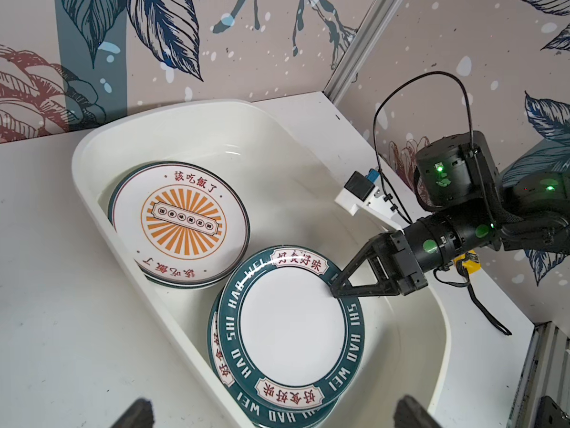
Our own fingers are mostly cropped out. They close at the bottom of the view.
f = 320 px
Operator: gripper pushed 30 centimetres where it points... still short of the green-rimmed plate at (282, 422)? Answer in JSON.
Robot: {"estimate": false}
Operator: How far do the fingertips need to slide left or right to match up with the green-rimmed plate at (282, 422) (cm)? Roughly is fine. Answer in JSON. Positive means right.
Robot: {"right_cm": 1}
